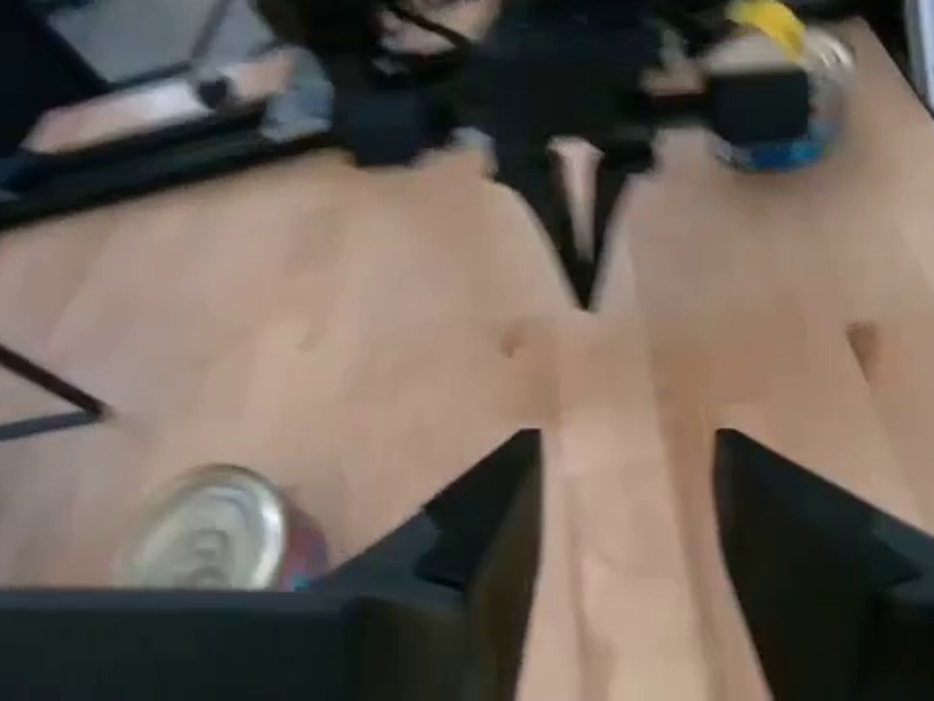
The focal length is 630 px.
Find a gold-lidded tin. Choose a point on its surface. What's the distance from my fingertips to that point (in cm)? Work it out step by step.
Where the fingertips would meet: at (621, 466), depth ≈ 11.0 cm
Gold-lidded tin: at (228, 536), depth ≈ 26.4 cm
Ahead = object depth − fingertip depth = 26.4 − 11.0 = 15.4 cm
Right of the fingertips ≈ -15.1 cm
Down from the fingertips ≈ 5.7 cm
Straight-line distance = √(ahead² + right² + down²) = √(15.4² + (-15.1)² + 5.7²) = 22.3 cm
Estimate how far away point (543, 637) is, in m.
0.25
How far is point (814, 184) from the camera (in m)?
0.36
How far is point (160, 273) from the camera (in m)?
0.45
